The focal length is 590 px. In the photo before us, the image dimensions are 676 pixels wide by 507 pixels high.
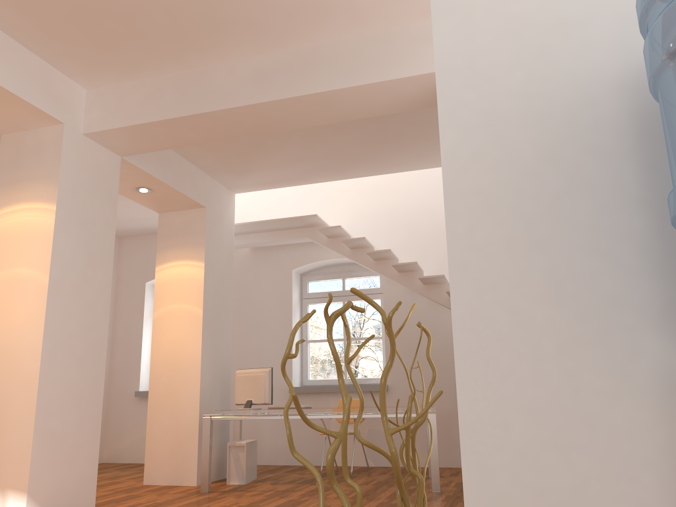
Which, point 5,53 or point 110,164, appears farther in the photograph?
point 110,164

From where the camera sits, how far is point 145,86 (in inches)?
186

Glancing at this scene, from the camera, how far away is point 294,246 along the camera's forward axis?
27.5 ft

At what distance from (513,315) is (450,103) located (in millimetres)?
475

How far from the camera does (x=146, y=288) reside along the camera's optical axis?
29.5 feet

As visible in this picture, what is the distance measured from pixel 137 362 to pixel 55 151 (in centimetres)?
484

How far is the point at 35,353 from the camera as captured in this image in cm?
421

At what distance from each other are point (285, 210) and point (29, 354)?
4768 mm

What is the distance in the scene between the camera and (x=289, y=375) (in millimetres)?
7965

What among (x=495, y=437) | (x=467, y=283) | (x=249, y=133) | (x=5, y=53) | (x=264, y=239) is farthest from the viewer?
(x=264, y=239)

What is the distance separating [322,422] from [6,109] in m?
5.20

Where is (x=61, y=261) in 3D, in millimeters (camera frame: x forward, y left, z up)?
(4456, 2108, -63)

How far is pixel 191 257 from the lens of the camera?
661cm

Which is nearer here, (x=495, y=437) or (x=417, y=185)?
(x=495, y=437)

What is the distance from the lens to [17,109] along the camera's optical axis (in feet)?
14.4

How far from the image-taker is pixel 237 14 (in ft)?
13.1

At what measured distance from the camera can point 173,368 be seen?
6357 mm

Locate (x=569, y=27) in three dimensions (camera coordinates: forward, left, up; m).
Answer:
(1.23, -0.49, 0.48)

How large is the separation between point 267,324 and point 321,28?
16.1 feet

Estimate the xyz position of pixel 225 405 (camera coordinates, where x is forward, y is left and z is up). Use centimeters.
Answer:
(671, 129, -174)

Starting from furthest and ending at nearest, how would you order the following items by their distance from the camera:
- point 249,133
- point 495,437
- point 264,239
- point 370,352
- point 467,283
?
point 370,352 > point 264,239 > point 249,133 > point 467,283 > point 495,437

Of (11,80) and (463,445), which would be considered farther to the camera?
(11,80)

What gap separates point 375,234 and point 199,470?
375 centimetres
